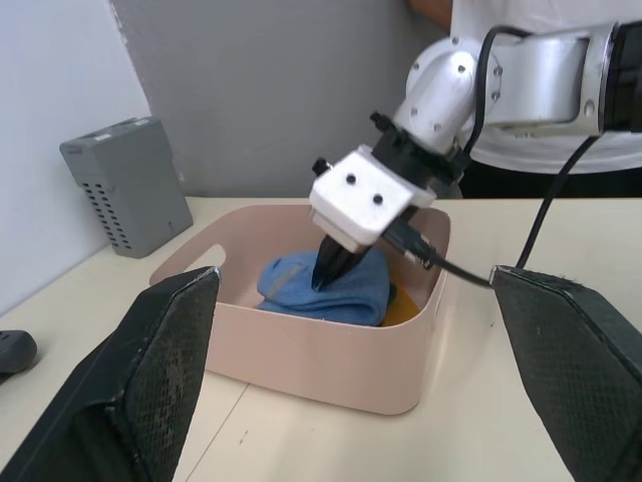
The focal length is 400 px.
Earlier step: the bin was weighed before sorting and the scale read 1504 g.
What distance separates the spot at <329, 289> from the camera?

Its depth is about 33.4 cm.

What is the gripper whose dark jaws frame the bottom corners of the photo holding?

nothing

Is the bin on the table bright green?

No, the bin is a pale pink color.

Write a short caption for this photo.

A robot arm reaches into a bin of cloth on a pale table while another gripper waits nearby.

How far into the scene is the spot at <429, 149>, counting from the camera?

Estimated at 25.1 cm.

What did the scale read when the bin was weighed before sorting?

The scale read 1504 g.

